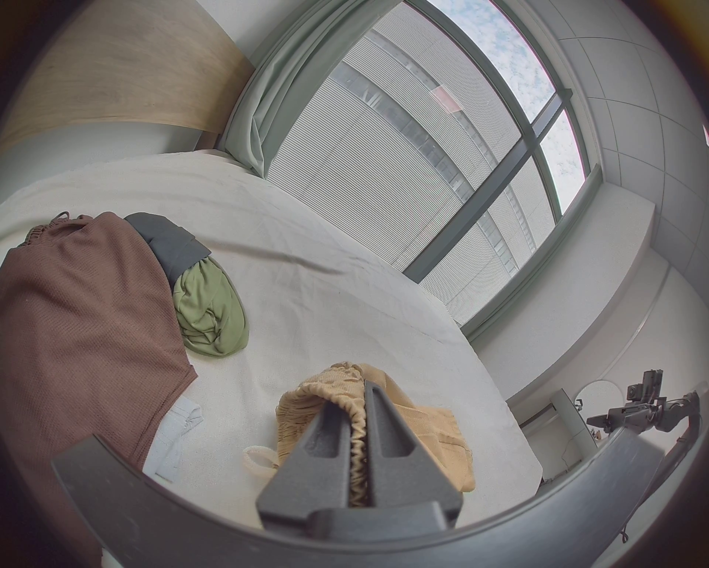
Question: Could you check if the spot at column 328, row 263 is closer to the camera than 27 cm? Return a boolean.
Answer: False

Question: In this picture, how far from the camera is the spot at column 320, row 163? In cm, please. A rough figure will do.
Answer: 98

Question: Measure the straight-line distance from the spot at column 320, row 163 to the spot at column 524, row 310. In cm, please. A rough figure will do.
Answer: 218

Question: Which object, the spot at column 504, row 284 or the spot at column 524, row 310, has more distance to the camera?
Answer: spot at column 504, row 284

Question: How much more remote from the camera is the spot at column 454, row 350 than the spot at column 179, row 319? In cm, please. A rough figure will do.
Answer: 67

